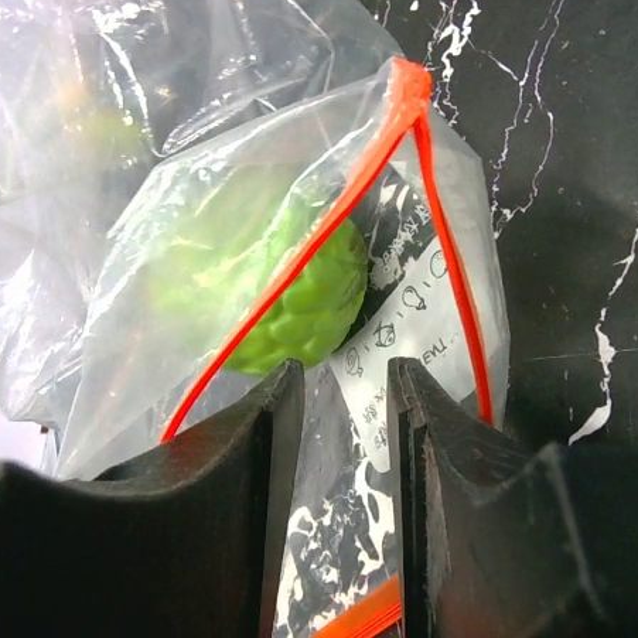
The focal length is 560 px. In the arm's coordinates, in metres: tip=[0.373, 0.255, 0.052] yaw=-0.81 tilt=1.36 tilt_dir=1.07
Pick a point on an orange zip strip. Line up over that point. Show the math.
Orange zip strip: pixel (379, 610)
Where the gripper would land: (440, 380)
Offset right in the picture: about -0.028 m
Offset up in the picture: about -0.067 m
Picture right, in the arm's axes = (cos(yaw), sin(yaw)) = (cos(-0.81), sin(-0.81)) = (0.689, -0.724)
Picture up, in the arm's axes = (-sin(yaw), cos(yaw)) = (0.724, 0.689)
Move = offset right * picture right + offset up * picture up = -0.028 * (0.689, -0.724) + (-0.067) * (0.724, 0.689) = (-0.068, -0.026) m
New position = tip + move = (0.373, 0.255) + (-0.068, -0.026) = (0.305, 0.229) m
Distance to move = sqrt((-0.068)^2 + (-0.026)^2) = 0.073 m
Lined up before moving (within 0.02 m)? 0.073 >= 0.02, so no
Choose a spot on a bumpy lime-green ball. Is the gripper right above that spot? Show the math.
Bumpy lime-green ball: pixel (225, 256)
Where the gripper would land: (440, 380)
Offset right in the picture: about -0.020 m
Offset up in the picture: about 0.031 m
Picture right, in the arm's axes = (cos(yaw), sin(yaw)) = (cos(-0.81), sin(-0.81)) = (0.689, -0.724)
Picture up, in the arm's axes = (-sin(yaw), cos(yaw)) = (0.724, 0.689)
Move = offset right * picture right + offset up * picture up = -0.020 * (0.689, -0.724) + 0.031 * (0.724, 0.689) = (0.009, 0.036) m
New position = tip + move = (0.373, 0.255) + (0.009, 0.036) = (0.382, 0.291) m
Distance to move = sqrt(0.009^2 + 0.036^2) = 0.037 m
Lined up (within 0.02 m)? 0.037 >= 0.02, so no
